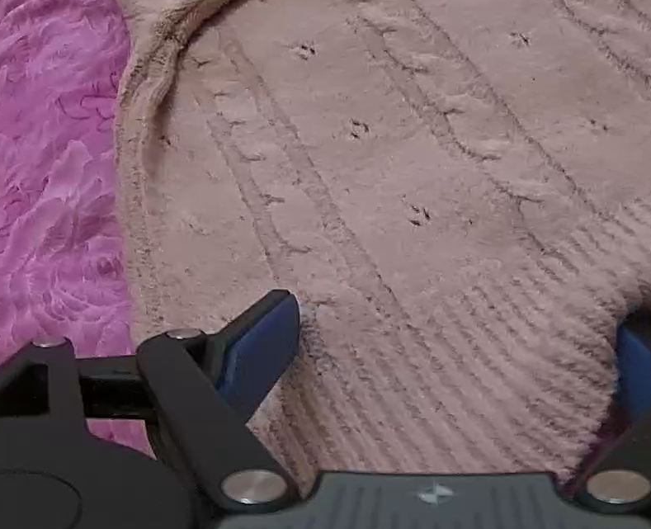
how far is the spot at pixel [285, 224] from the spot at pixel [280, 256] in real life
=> 0.013 metres
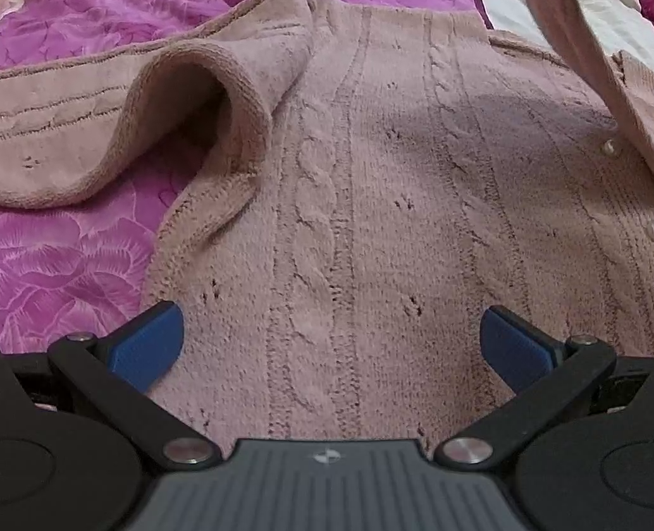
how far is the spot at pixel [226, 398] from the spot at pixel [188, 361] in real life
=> 0.018 metres
